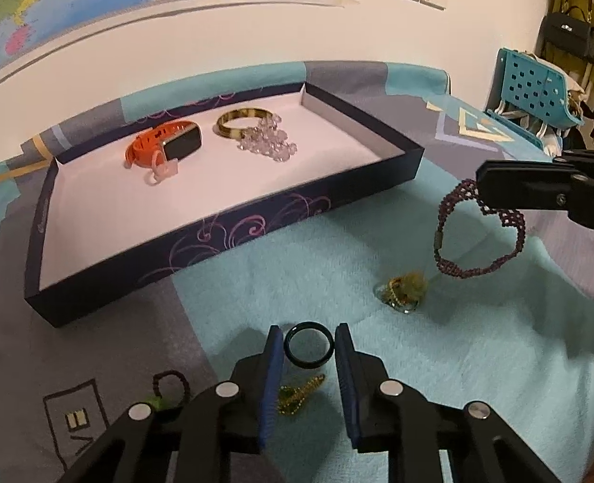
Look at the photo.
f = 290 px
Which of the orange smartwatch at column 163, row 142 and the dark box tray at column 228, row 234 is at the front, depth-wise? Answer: The dark box tray
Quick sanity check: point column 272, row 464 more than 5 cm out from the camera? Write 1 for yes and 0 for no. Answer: 1
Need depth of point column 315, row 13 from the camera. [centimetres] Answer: 33.0 cm
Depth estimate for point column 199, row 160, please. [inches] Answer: 9.4 in
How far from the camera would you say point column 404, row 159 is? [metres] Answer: 0.210 m
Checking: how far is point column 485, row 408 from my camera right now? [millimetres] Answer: 59 mm
